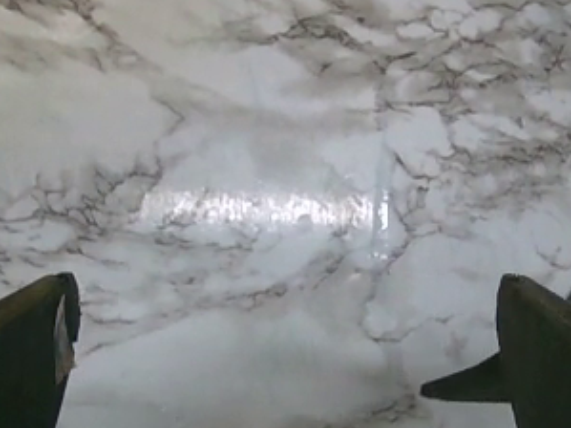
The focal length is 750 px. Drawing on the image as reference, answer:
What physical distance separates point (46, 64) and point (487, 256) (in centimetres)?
25.6

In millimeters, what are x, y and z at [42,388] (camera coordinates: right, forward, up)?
(-43, 135, -31)

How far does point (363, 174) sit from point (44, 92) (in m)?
0.16

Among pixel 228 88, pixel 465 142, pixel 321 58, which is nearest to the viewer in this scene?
pixel 228 88

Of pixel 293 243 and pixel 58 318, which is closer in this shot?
pixel 58 318

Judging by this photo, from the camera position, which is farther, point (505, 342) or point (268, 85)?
point (268, 85)

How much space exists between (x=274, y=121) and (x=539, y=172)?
177 millimetres

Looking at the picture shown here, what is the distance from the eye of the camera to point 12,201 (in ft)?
1.05

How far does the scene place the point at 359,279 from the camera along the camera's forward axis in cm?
38.7

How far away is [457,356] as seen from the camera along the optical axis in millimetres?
409

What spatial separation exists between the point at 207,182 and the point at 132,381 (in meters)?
0.10

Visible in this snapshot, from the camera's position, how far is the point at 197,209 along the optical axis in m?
0.35

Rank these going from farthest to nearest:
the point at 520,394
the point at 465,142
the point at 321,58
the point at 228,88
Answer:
the point at 465,142 > the point at 321,58 > the point at 228,88 > the point at 520,394

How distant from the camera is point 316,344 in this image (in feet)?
1.22

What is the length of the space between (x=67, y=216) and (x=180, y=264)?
0.179 feet

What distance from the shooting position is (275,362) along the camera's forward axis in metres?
0.36

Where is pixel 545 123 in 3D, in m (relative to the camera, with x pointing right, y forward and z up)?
(0.159, 0.452, 0.056)

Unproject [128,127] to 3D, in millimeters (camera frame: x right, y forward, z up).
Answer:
(-71, 343, 40)

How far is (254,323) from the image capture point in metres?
0.36

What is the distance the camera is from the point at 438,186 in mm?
413

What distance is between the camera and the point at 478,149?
428 mm

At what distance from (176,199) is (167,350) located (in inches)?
2.71

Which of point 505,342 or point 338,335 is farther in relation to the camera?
point 338,335
